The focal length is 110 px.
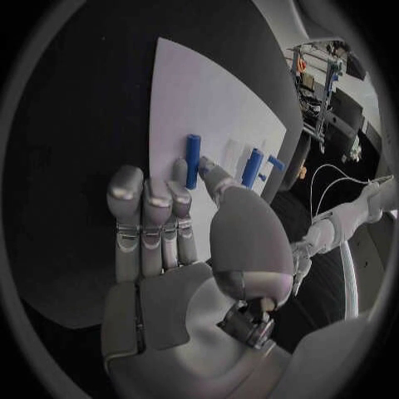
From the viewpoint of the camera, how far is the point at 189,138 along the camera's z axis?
0.104 metres

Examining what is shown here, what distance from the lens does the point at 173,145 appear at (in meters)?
0.108

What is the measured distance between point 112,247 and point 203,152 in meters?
0.160

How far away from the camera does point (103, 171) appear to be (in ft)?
0.264

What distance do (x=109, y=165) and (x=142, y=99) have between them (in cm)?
5.5

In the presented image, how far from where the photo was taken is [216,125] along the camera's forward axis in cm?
12.2

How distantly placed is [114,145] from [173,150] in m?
0.057

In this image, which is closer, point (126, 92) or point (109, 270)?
point (126, 92)

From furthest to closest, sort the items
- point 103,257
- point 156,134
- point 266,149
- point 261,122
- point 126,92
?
point 266,149 → point 261,122 → point 103,257 → point 156,134 → point 126,92

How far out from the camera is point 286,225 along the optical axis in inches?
56.15

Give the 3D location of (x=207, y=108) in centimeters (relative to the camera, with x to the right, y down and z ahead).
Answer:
(1.2, -7.8, 10.5)

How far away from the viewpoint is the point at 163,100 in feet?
0.260

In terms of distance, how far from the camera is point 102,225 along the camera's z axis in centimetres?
10.1

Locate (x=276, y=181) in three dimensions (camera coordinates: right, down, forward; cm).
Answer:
(41.8, -7.2, 48.9)

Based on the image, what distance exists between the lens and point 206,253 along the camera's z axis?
1.043 feet

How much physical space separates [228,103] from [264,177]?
0.600 feet

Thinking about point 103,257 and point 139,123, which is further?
point 103,257

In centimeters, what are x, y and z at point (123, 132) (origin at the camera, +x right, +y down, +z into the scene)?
(-6.1, -4.5, 7.6)

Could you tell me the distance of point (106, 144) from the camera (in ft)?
0.234

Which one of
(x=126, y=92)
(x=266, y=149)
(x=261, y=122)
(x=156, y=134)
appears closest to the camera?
(x=126, y=92)

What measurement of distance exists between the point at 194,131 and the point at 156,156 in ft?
0.150

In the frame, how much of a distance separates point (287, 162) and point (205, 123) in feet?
2.124
